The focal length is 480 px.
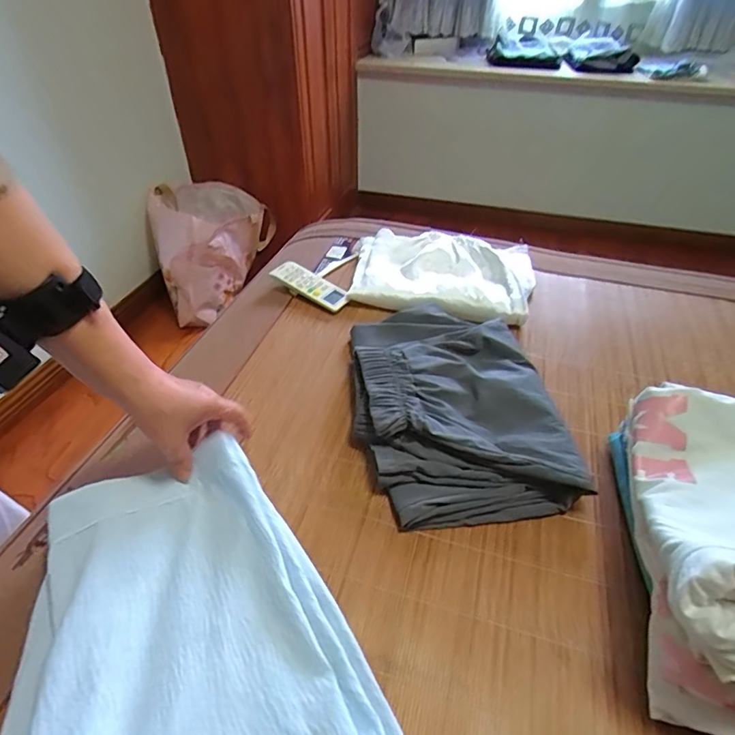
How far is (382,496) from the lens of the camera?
1.563ft

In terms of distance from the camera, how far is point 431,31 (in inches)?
76.23

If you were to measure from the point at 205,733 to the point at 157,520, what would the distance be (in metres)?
0.167

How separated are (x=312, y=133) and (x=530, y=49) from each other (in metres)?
0.876

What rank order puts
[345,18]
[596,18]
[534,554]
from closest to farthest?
[534,554] < [345,18] < [596,18]

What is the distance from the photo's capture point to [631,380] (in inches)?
24.15

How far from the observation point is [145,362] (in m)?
0.408

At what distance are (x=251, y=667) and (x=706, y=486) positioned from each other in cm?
38.4

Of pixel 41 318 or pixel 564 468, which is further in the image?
pixel 564 468

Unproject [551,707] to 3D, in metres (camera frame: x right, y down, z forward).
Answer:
(0.135, 0.250, 0.353)

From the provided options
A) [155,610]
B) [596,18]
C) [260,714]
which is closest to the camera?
[260,714]

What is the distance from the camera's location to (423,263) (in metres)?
0.743

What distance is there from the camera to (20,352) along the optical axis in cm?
34.7

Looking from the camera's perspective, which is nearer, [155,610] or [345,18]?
[155,610]

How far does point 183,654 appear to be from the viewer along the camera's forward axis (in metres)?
0.356

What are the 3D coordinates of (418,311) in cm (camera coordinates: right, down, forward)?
(7.2, -7.8, 66.7)

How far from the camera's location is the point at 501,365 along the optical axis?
23.28 inches

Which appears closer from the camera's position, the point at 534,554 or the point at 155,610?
the point at 155,610

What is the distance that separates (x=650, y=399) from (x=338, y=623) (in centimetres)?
34.6

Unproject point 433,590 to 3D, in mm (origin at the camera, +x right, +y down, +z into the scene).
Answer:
(57, 193, 414)

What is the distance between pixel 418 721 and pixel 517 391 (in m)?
0.330

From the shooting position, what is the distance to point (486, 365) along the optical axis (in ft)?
1.948

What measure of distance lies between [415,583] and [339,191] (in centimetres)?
172.0
